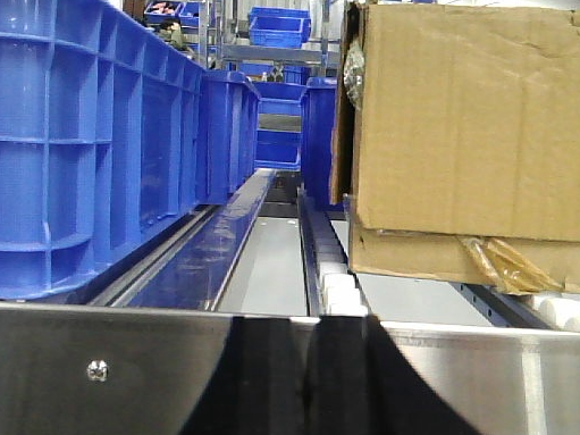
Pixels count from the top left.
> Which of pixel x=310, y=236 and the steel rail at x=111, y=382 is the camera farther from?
pixel x=310, y=236
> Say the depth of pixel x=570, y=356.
roughly 24.5 centimetres
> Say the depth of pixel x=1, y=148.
roughly 28.1 centimetres
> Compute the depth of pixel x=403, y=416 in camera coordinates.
roughly 8.1 centimetres
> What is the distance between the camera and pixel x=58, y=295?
roughly 29.8 centimetres
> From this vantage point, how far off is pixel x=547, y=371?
roughly 24.5 centimetres
